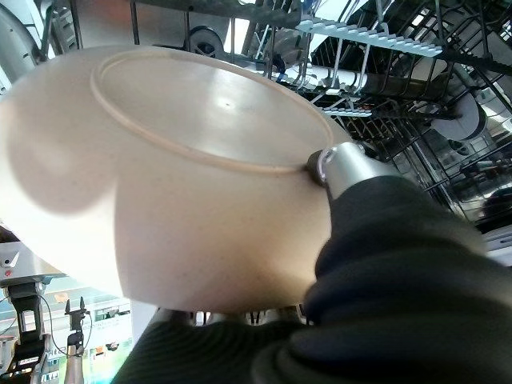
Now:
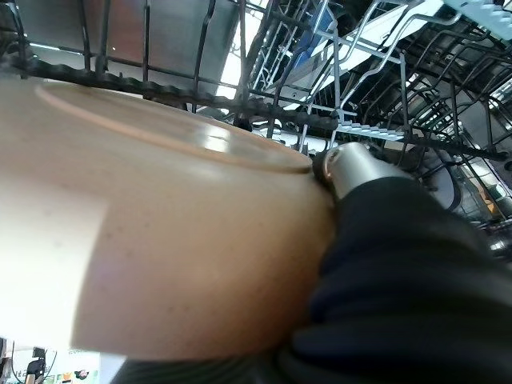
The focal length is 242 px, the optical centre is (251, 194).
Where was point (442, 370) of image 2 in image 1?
on the gripper
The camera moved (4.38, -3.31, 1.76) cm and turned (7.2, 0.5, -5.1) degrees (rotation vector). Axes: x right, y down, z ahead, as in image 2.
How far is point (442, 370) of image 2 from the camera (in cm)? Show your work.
In image 1: it moves with the camera, so can't triangulate
Depth by eye ≈ 4.0 cm
